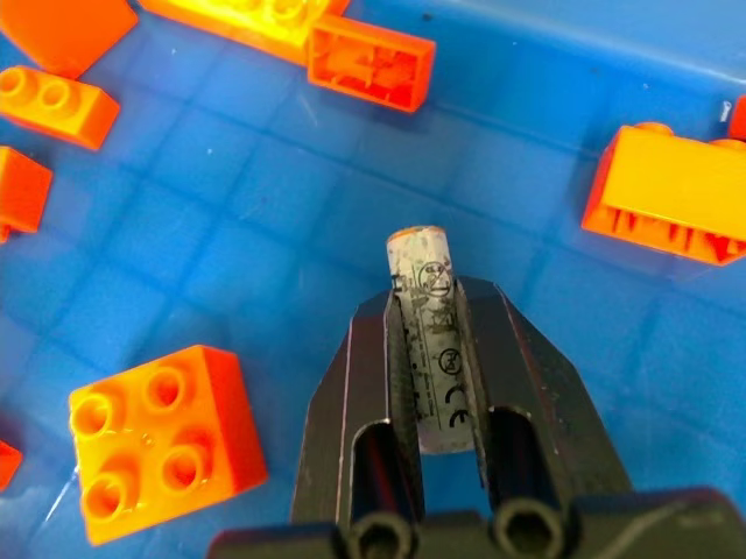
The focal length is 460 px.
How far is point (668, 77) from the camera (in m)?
0.128
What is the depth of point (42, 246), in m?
0.134
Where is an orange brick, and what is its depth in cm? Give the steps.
Position in the image: (164, 431)
Edges: (134, 368), (186, 513)
Size in the image = √((186 - 134)² + (513 - 368)²) = 154 px
Physical size ≈ 3.1 cm
Depth = focal length × physical size / size in the image = 460 × 3.1 / 154 = 9.3 cm
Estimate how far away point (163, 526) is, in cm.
10.8
